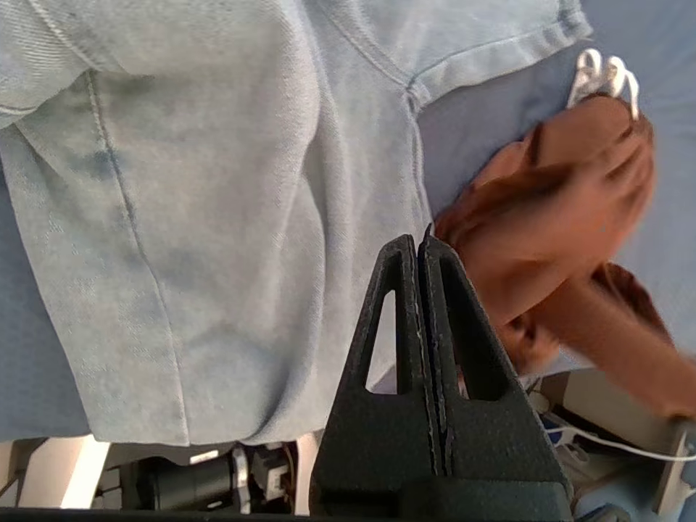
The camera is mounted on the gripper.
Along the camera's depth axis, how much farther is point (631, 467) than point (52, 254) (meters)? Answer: ~1.038 m
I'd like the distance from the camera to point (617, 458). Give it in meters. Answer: ~1.309 m
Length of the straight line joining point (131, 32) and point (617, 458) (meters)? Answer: ~1.568 m
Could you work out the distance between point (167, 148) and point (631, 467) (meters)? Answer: ~1.512 m
